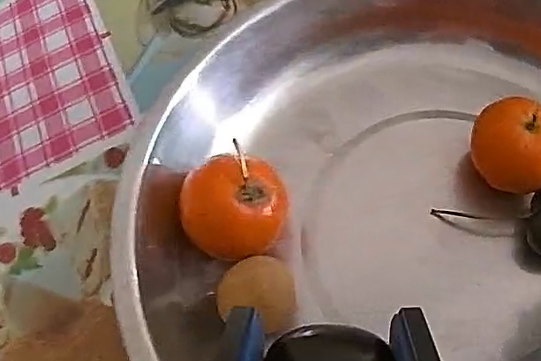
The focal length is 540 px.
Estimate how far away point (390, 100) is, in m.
0.23
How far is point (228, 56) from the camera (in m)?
0.20
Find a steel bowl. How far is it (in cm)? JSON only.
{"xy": [356, 80], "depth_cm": 23.0}
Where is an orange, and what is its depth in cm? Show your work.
Pixel: (519, 152)
Opposite edges: (517, 96), (517, 193)
Size in pixels = 193 − 96 = 97 px
Physical size ≈ 3.6 cm
Depth = focal length × physical size / size in pixels = 540 × 3.6 / 97 = 20.0 cm
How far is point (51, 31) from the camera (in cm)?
25.1
